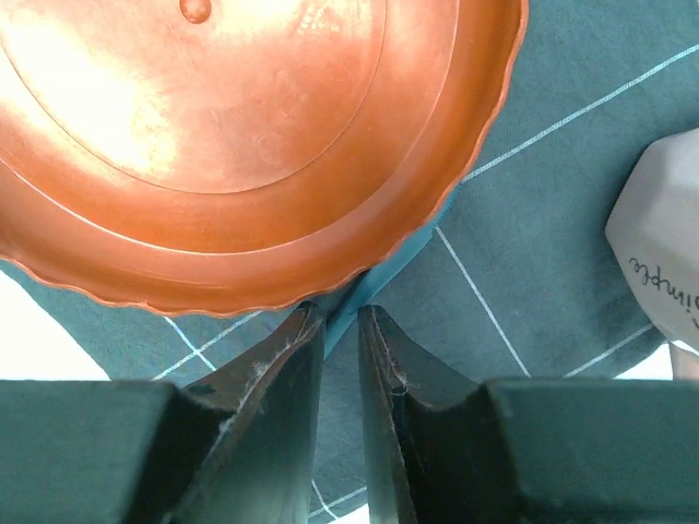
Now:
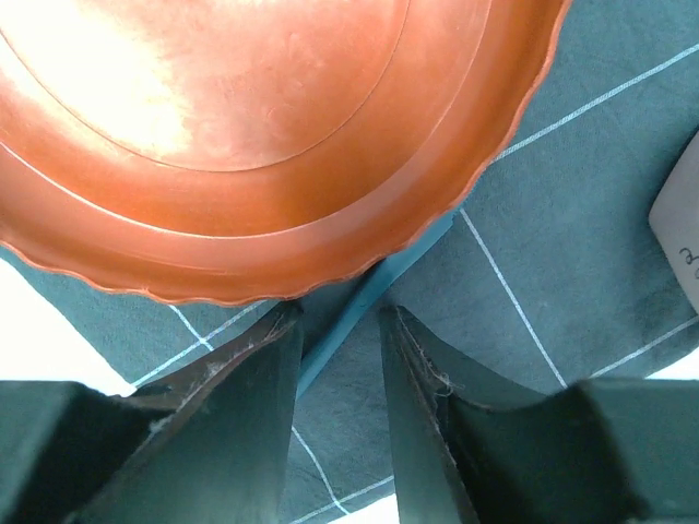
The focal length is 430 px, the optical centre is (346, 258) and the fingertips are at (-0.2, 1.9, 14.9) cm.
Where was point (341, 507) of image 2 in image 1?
[330, 511]
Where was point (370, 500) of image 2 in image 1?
[358, 504]
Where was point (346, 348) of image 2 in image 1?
[333, 357]
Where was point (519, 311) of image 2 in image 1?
[492, 319]
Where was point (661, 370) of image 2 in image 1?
[625, 372]
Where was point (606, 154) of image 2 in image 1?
[563, 175]
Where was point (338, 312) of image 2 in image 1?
[328, 321]
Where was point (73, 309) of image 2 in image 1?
[75, 324]
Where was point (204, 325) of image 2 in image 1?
[198, 337]
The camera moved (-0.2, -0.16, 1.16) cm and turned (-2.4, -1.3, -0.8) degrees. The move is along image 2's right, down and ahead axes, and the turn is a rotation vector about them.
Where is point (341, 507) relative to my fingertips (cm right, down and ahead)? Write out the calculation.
Same point in image 1: (330, 511)
Lens distortion: small
With the camera's turn undone = (330, 511) rotated by (2.4, 1.3, 0.8) degrees = (337, 487)
Shift in y = 487 - 507 = -20 px
Pixels from centre = 487 - 258 = 229 px
Depth = (focal length × move down - pixels from centre × move ahead) / shift = (430 × (-0.16) - 229 × 1.16) / (-20) = (-68.8 - 265.64) / (-20) = -334.44 / (-20) = 16.7 cm
Right of the camera = (x - centre x) × depth / focal length = (341 - 346) × 16.7 / 430 = -0.2 cm
Down from the camera = (y - centre y) × depth / focal length = (507 - 258) × 16.7 / 430 = 9.7 cm
Offset = (right, down, depth) - fingertips = (-0.2, 9.7, 16.7) - (-0.2, 1.9, 14.9) = (0.0, 7.8, 1.8) cm
Between the fingers? no
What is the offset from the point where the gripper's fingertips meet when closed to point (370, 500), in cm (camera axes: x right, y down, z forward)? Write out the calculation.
Same point in image 1: (358, 504)
Lens distortion: small
With the camera's turn undone = (358, 504) rotated by (2.4, 1.3, 0.8) degrees = (364, 481)
Shift in y = 481 - 500 = -19 px
Pixels from centre = 481 - 258 = 223 px
Depth = (focal length × move down - pixels from centre × move ahead) / shift = (430 × (-0.16) - 223 × 1.16) / (-19) = (-68.8 - 258.68) / (-19) = -327.48 / (-19) = 17.2 cm
Right of the camera = (x - centre x) × depth / focal length = (370 - 346) × 17.2 / 430 = 1.0 cm
Down from the camera = (y - centre y) × depth / focal length = (500 - 258) × 17.2 / 430 = 9.7 cm
Offset = (right, down, depth) - fingertips = (1.0, 9.7, 17.2) - (-0.2, 1.9, 14.9) = (1.2, 7.8, 2.3) cm
Between the fingers? no
